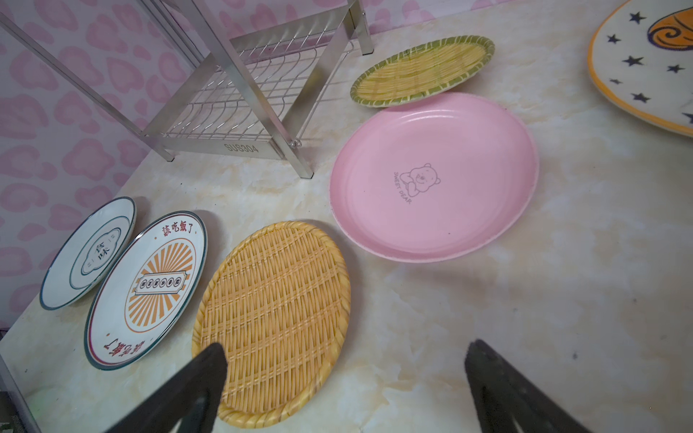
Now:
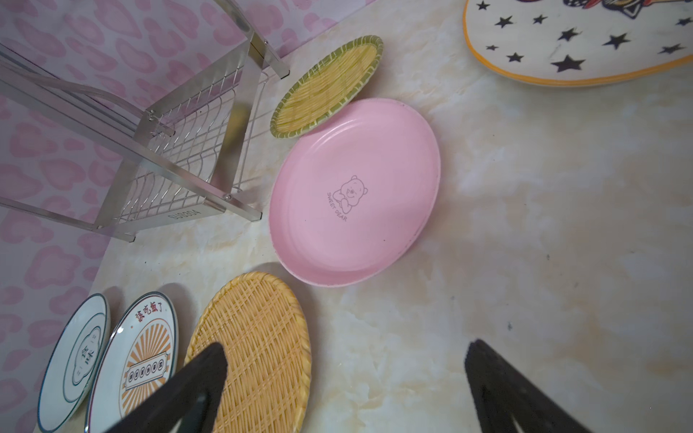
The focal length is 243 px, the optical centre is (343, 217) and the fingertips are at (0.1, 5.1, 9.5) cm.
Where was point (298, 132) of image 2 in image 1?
[385, 102]
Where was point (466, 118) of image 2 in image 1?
[565, 142]
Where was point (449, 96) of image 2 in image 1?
[550, 117]
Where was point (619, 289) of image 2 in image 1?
out of view
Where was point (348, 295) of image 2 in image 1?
[395, 275]
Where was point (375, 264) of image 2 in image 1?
[436, 253]
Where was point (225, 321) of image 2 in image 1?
[257, 260]
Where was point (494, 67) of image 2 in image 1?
[618, 100]
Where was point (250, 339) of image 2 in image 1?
[280, 285]
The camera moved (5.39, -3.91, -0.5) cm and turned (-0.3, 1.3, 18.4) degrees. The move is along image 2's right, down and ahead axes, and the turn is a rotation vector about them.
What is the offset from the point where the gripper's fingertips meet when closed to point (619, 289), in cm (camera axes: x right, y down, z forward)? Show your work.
Match in image 1: out of view, so can't triangulate
Depth by eye ≈ 15.2 cm
Right of the camera ≈ 17.3 cm
Down from the camera ≈ 4.2 cm
From the fingertips = (right, down, depth) - fingertips = (17.3, 4.2, 15.2) - (0.1, 5.1, 9.5) = (17.2, -0.9, 5.7) cm
Is that point where the fingertips would close? no
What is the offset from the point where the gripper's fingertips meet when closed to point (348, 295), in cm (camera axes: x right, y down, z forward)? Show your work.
Match in image 1: (395, 275)
Lens distortion: small
Corrected for the turn = (395, 275) rotated by (0.3, -1.3, -18.4) degrees = (405, 255)
Disparity in x = 405 - 348 = 57 px
Pixels from centre = 405 - 343 = 62 px
Depth = (focal length × move right - pixels from centre × move ahead) / disparity = (243 × 5.39 - 62 × (-0.5)) / 57 = (1309.77 - (-31)) / 57 = 1340.77 / 57 = 23.5 cm
Right of the camera ≈ 0.5 cm
Down from the camera ≈ 7.0 cm
From the fingertips = (right, down, depth) - fingertips = (0.5, 7.0, 23.5) - (0.1, 5.1, 9.5) = (0.4, 1.9, 14.0) cm
Is that point where the fingertips would close? no
